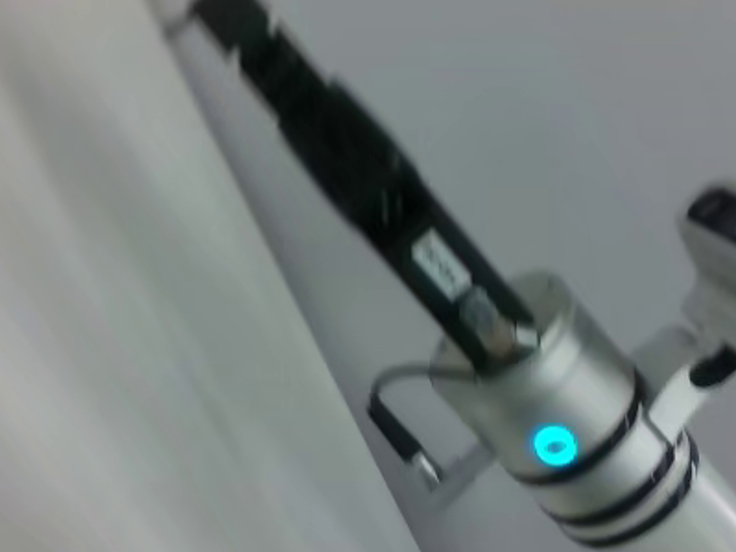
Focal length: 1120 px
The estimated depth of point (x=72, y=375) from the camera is 41.0 centimetres.
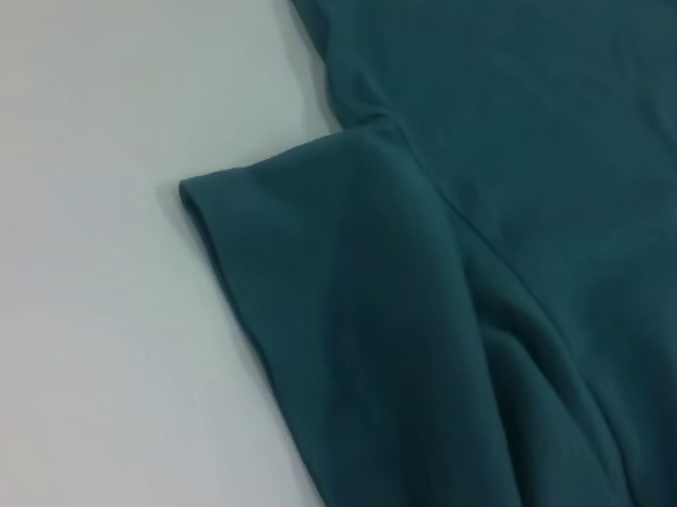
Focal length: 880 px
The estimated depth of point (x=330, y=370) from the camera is 24.0 centimetres.
